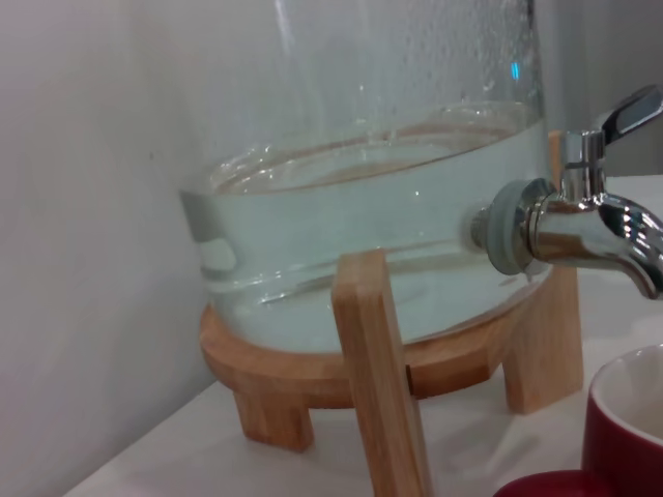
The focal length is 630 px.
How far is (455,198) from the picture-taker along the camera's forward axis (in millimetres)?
207

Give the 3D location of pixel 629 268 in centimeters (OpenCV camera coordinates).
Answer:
(9.1, 0.5, 19.1)

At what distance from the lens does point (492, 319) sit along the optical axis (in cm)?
22.0

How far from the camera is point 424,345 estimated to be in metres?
0.21

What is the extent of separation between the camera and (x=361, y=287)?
167 millimetres

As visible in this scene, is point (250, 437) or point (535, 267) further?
point (250, 437)

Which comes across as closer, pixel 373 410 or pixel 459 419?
pixel 373 410

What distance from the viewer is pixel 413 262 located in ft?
0.69

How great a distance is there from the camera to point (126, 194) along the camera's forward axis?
1.243 ft

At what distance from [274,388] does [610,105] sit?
1.10 m

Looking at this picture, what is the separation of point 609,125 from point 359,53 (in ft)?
0.27

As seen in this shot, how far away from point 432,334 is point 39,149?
0.774ft

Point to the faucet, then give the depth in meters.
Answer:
[580,223], 0.198 meters

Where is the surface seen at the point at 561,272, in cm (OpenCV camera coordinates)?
(11.6, 1.0, 31.1)

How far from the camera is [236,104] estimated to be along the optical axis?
26.0cm

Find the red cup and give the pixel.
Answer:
[622,435]

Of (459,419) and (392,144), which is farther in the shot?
(459,419)

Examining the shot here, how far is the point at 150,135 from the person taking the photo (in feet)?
1.28

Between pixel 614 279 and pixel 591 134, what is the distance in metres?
0.30
